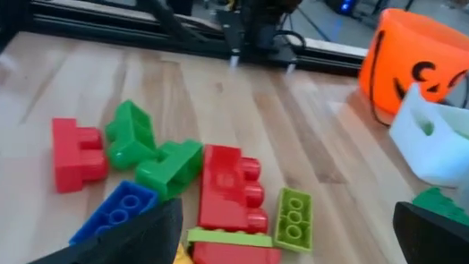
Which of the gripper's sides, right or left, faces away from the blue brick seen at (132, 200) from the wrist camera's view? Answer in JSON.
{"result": "right"}
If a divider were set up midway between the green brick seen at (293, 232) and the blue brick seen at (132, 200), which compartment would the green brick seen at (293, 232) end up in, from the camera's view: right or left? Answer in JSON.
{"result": "right"}
